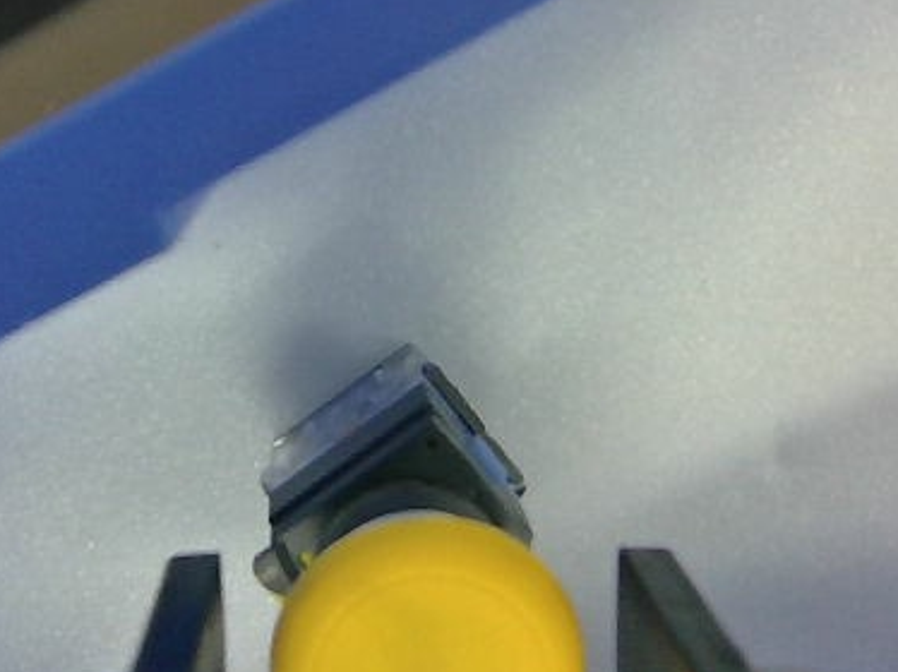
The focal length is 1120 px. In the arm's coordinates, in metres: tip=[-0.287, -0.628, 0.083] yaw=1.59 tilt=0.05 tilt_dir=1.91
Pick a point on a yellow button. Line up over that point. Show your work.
Yellow button: pixel (430, 661)
Going straight down, the gripper lands at: (418, 608)
Gap right in the image ≈ -0.002 m
Gap up in the image ≈ 0.011 m (as if seen from straight overhead; perspective puts the point's pixel below the landing spot)
Image right, in the arm's axes = (cos(yaw), sin(yaw)) = (cos(1.59), sin(1.59)) = (-0.019, 1.000)
Image up, in the arm's axes = (-sin(yaw), cos(yaw)) = (-1.000, -0.019)
Move = gap right * image right + gap up * image up = -0.002 * (-0.019, 1.000) + 0.011 * (-1.000, -0.019) = (-0.011, -0.002) m
New position = tip + move = (-0.287, -0.628) + (-0.011, -0.002) = (-0.298, -0.630) m
Length of the move = sqrt((-0.011)^2 + (-0.002)^2) = 0.011 m
Already lined up (within 0.02 m)? 0.011 < 0.02, so yes
